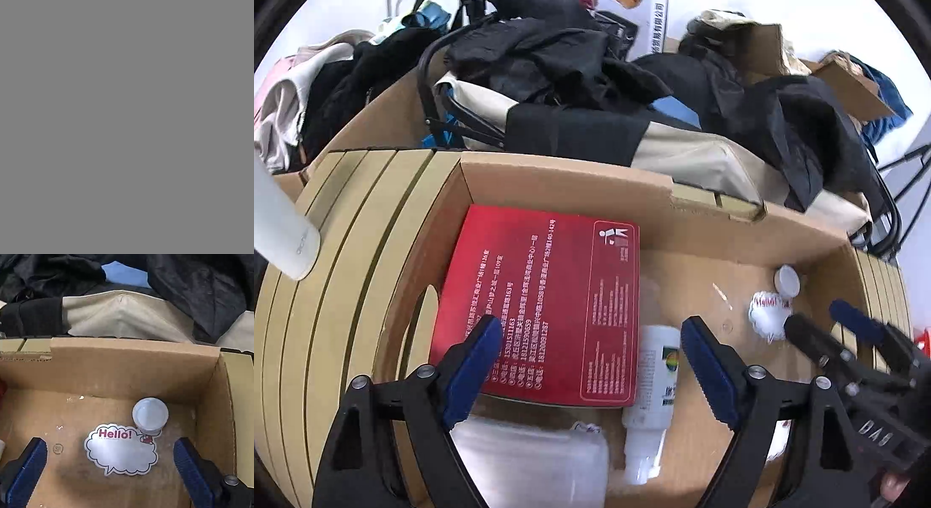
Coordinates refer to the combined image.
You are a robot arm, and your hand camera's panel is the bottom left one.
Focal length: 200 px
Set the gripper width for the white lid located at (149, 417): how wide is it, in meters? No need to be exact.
0.03 meters
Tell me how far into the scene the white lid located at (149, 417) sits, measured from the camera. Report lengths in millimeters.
162 millimeters
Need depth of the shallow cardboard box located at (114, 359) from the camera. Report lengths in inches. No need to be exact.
6 inches
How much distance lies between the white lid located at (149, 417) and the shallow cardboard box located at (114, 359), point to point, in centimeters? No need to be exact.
6 centimeters
